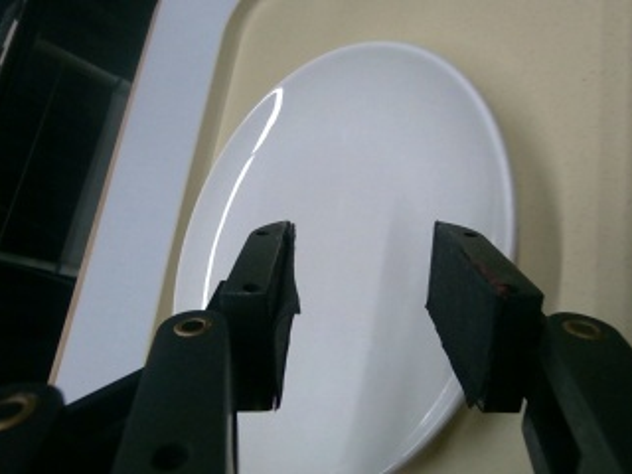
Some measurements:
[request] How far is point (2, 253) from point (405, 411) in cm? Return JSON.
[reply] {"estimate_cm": 163.4}
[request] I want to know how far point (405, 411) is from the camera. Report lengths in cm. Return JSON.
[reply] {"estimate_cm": 15.6}
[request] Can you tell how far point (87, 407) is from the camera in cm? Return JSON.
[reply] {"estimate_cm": 6.3}
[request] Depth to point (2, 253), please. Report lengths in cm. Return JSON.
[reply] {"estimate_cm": 140.4}
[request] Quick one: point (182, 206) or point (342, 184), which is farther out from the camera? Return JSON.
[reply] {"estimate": "point (182, 206)"}
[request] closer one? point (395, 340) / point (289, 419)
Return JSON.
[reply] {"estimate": "point (395, 340)"}
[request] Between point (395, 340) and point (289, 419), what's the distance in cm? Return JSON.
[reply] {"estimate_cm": 6.7}
